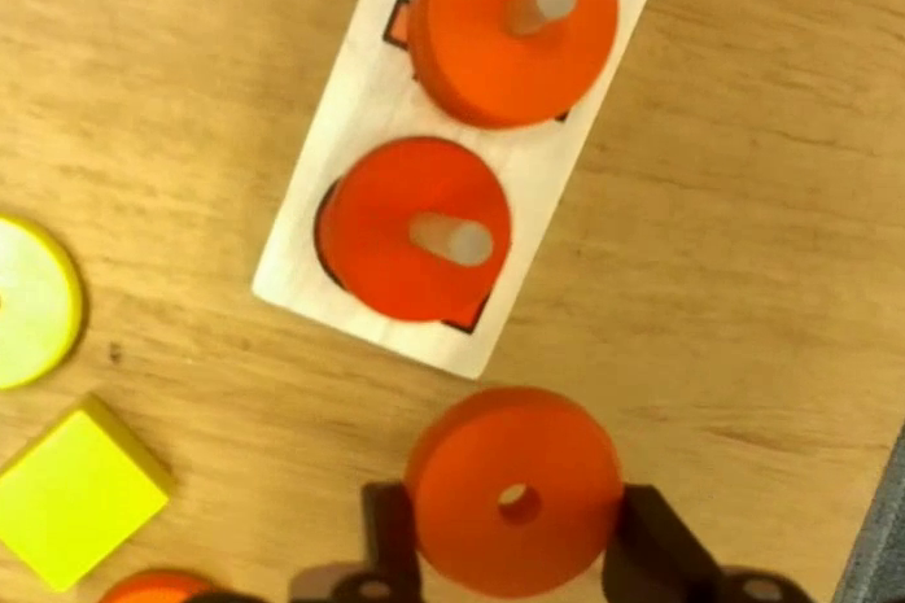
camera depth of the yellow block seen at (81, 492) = 20.3 cm
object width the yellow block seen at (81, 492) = 3.5 cm
